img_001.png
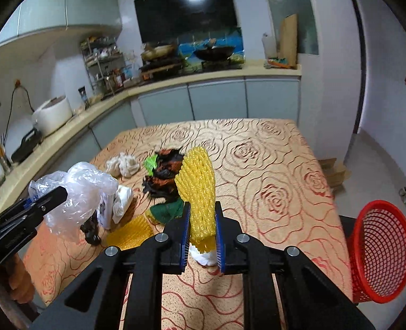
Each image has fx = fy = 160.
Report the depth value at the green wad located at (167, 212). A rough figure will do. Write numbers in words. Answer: Twenty-three centimetres
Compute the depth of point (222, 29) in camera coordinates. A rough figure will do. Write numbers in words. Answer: One hundred eight centimetres
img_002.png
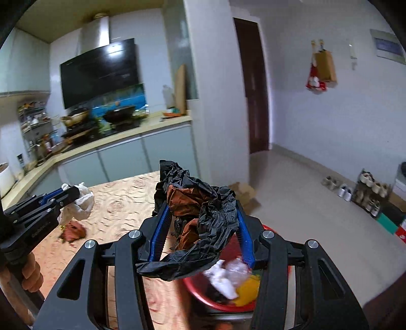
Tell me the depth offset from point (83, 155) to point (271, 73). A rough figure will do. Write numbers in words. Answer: Eighty-five centimetres
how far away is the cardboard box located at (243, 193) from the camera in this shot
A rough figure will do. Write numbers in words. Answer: One hundred nine centimetres
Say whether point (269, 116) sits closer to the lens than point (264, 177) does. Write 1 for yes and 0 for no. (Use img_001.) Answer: 0
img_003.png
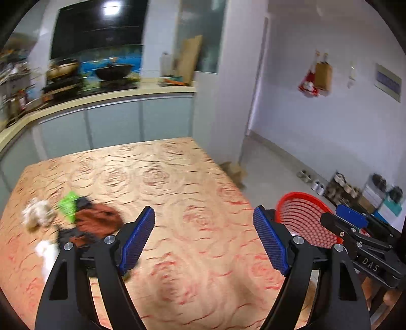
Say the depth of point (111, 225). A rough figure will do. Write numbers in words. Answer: Twenty-one centimetres
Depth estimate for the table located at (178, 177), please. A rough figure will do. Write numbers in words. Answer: Thirty-five centimetres
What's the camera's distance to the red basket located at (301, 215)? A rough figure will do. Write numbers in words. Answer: Thirty-eight centimetres
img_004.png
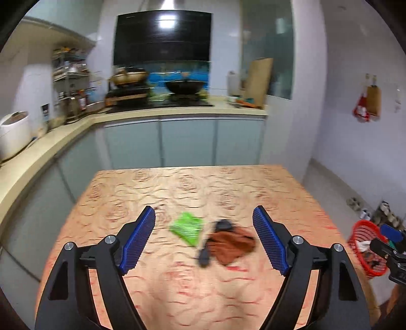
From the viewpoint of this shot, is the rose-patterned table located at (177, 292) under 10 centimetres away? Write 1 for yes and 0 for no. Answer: 0
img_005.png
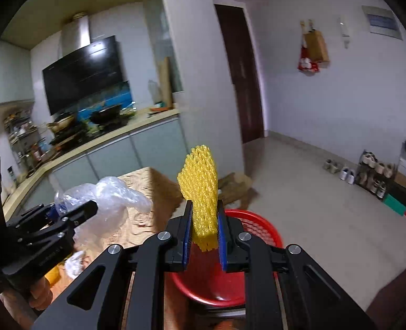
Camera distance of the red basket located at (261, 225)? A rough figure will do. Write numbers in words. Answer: Twenty-nine centimetres
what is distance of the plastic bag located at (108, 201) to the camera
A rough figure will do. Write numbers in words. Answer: Sixteen centimetres
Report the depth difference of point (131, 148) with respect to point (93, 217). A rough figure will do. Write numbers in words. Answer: Ninety-five centimetres
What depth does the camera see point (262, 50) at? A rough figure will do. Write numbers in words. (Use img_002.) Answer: One hundred sixty-five centimetres
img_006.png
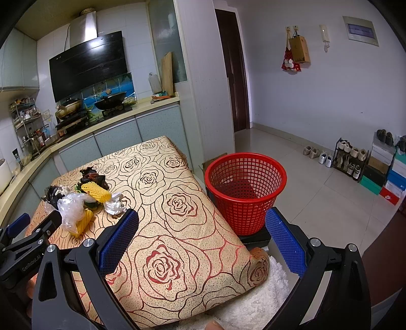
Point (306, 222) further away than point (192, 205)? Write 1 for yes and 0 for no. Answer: 1
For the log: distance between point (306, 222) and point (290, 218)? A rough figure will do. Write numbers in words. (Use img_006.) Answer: Thirteen centimetres
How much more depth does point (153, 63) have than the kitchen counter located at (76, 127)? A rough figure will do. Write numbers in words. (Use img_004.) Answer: Fifty-two centimetres
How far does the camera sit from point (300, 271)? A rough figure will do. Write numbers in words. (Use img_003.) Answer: Five centimetres
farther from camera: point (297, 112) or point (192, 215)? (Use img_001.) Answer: Point (297, 112)
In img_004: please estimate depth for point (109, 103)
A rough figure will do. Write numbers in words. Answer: One hundred eleven centimetres
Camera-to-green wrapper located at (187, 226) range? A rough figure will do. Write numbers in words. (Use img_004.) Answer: Twenty-six centimetres
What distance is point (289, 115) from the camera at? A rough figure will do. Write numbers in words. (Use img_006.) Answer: One hundred eighty-one centimetres
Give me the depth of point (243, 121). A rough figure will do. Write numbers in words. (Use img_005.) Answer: Two hundred fourteen centimetres
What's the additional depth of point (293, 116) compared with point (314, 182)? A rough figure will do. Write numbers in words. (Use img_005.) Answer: Fifty-four centimetres
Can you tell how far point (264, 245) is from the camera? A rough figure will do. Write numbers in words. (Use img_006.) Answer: Forty-six centimetres
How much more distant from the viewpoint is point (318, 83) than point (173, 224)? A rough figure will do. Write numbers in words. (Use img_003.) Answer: Ninety-six centimetres
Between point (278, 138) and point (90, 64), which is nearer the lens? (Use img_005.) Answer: Point (90, 64)
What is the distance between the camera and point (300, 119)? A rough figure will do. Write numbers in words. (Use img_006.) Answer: One hundred sixty-seven centimetres
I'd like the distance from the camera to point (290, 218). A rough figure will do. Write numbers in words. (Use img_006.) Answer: Ninety-five centimetres
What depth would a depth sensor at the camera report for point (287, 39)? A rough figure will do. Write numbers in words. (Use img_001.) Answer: Seventy-five centimetres
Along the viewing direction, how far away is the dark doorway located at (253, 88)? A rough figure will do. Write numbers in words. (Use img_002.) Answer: One hundred eighty-seven centimetres
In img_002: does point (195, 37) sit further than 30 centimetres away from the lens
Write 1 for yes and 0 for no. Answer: 1
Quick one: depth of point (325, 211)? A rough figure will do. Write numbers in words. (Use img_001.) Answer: Twenty centimetres
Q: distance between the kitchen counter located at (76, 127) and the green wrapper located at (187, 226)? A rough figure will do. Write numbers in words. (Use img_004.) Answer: Seventy-nine centimetres
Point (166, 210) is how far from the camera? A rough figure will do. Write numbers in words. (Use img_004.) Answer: Thirty-three centimetres
